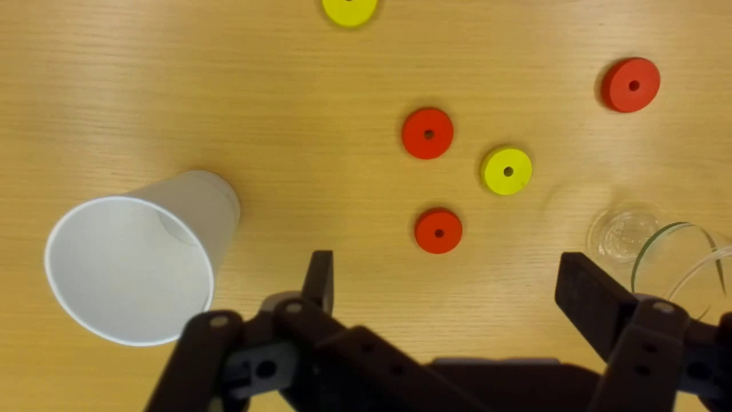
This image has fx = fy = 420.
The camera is 30.9 centimetres above the table.
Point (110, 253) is 7.8 centimetres above the table.
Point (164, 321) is 10.1 centimetres above the table.
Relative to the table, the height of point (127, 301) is 9.1 centimetres.
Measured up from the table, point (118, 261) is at 7.5 centimetres.
